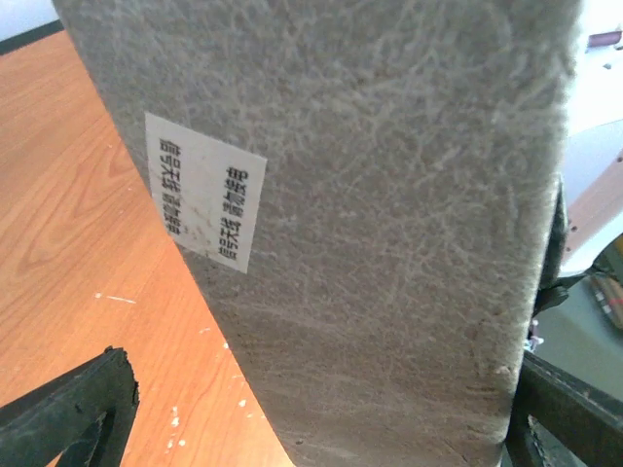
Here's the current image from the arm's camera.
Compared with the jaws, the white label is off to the left.
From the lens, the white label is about 63 mm away.
